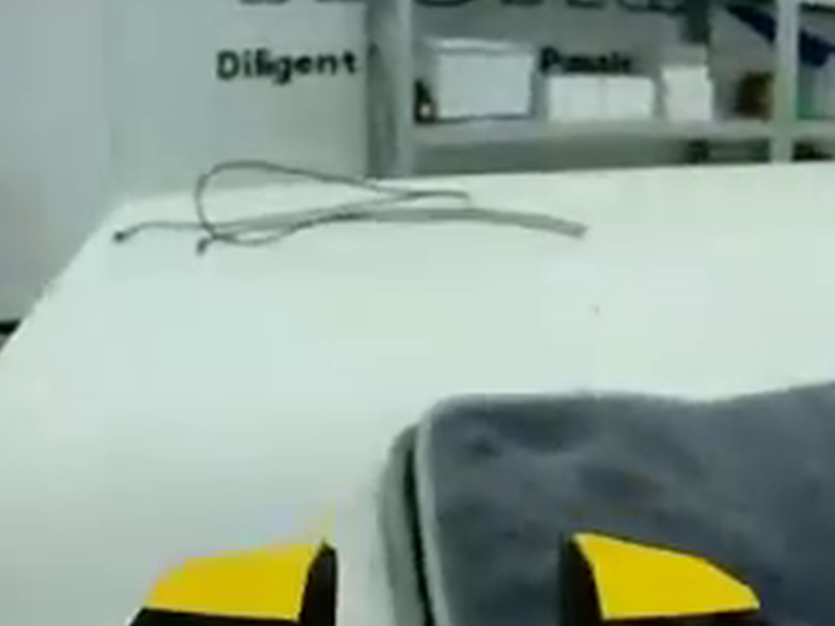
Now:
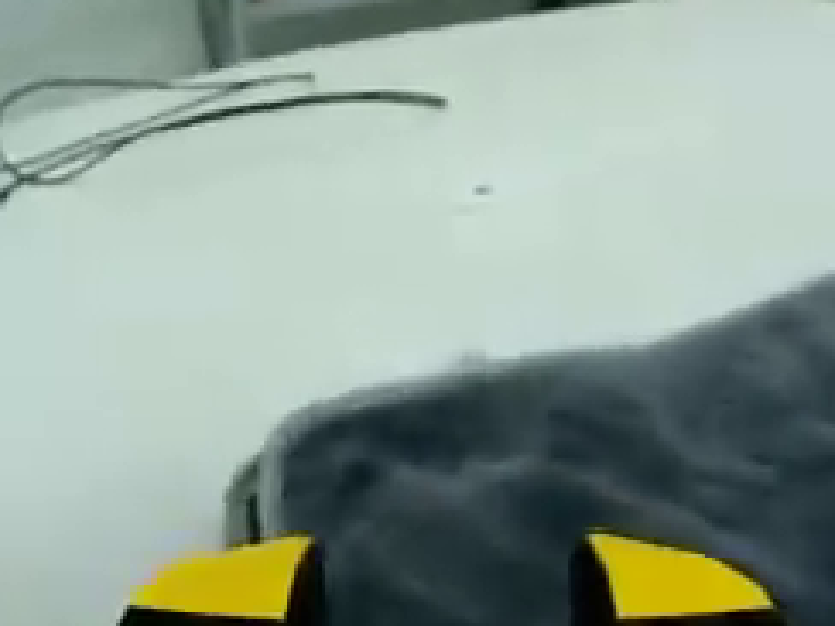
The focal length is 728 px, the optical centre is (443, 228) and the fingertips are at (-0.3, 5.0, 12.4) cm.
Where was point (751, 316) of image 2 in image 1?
[794, 398]
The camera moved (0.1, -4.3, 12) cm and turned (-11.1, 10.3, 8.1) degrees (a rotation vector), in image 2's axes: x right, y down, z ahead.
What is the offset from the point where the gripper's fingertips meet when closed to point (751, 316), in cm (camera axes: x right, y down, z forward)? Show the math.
Match in image 1: (794, 398)
Lens distortion: too large to triangulate
Depth by eye ≈ 30.0 cm
Right of the camera ≈ 13.6 cm
Down from the camera ≈ 3.9 cm
Offset = (right, down, depth) − fingertips = (13.6, 3.9, 30.0) − (-0.3, 5.0, 12.4) = (13.9, -1.1, 17.6) cm
Is that point where the fingertips would close? no
